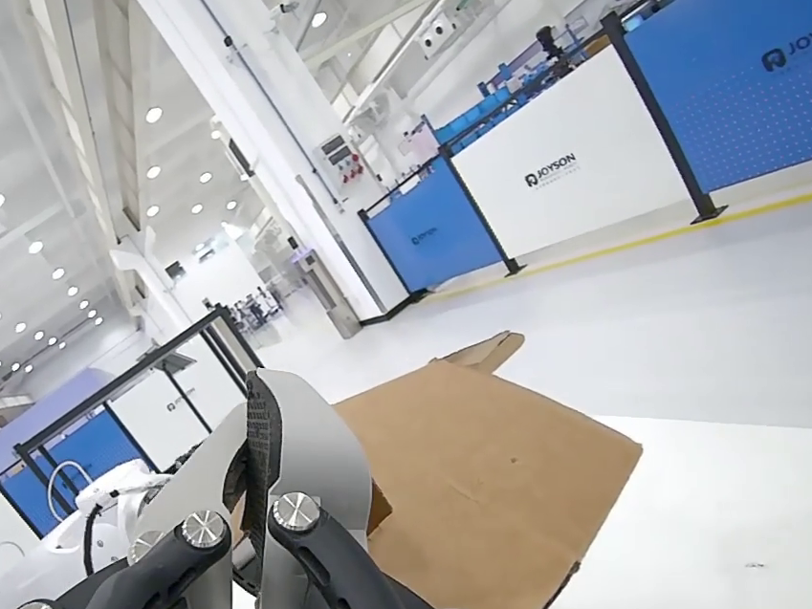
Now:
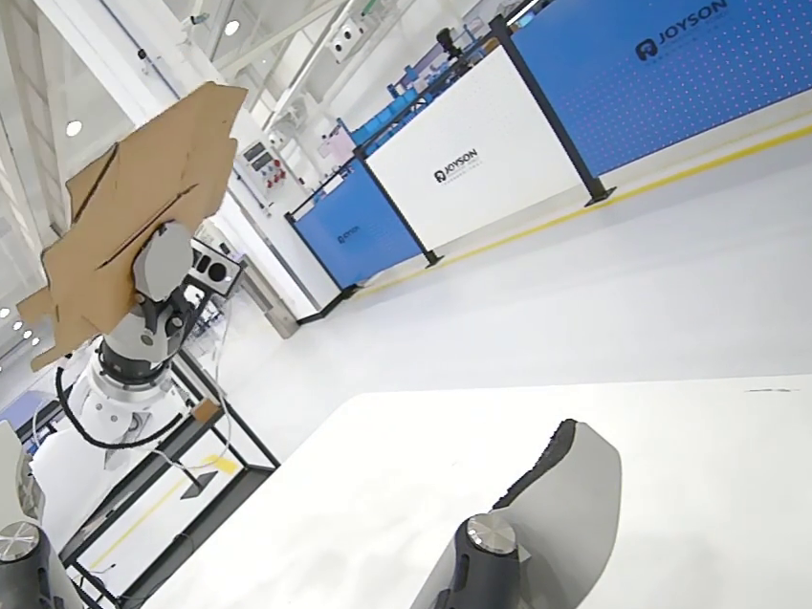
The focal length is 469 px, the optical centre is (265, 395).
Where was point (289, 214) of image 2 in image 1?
[362, 211]
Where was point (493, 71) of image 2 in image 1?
[600, 73]
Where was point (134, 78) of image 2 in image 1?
[218, 66]
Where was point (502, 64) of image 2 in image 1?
[611, 66]
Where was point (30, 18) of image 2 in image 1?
[121, 3]
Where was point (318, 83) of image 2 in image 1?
[403, 79]
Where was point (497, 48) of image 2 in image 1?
[606, 48]
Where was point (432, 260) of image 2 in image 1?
[513, 269]
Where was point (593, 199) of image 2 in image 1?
[701, 216]
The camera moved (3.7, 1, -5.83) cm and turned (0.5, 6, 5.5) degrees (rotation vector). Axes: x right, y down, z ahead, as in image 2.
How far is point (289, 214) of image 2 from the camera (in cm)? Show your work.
Match in image 1: (362, 211)
Lens distortion: small
Without the rotation = (362, 211) rotated by (-0.5, -6, -5.5) degrees = (294, 212)
Disparity in x = 294 - 289 = 5 px, too small to triangulate
Depth ≈ 384.0 cm
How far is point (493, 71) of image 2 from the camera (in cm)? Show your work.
Match in image 1: (600, 73)
Lens distortion: too large to triangulate
Depth ≈ 235.5 cm
